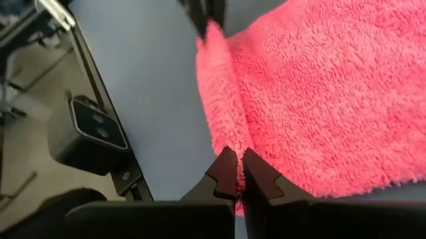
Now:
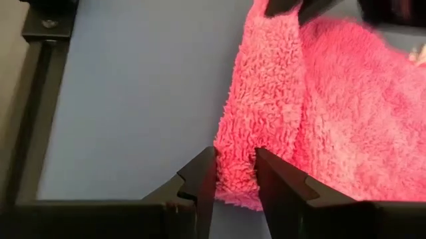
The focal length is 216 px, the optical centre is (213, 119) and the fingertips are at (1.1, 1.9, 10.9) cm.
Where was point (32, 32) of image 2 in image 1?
[122, 189]
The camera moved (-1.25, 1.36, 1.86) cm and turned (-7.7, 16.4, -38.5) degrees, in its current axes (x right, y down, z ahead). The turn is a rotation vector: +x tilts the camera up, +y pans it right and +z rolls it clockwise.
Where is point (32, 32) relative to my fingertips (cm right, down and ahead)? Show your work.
In image 1: (122, 189)
Lens distortion: small
Corrected for the turn = (122, 189) rotated by (7.7, -16.4, 38.5) degrees = (22, 64)
Disparity in y = 64 - 32 = 32 px
Pixels from centre = 64 - 119 = -55 px
Depth = (focal length × move down - pixels from centre × move ahead) / disparity = (216 × 1.36 - (-55) × 1.86) / 32 = (293.76 - (-102.3)) / 32 = 396.06 / 32 = 12.4 cm
Right of the camera ≈ -10.5 cm
Down from the camera ≈ -5.1 cm
Offset = (right, down, depth) - fingertips = (-10.5, -5.1, 12.4) - (1.1, 1.9, 10.9) = (-11.6, -7.0, 1.5) cm
Between the fingers? no
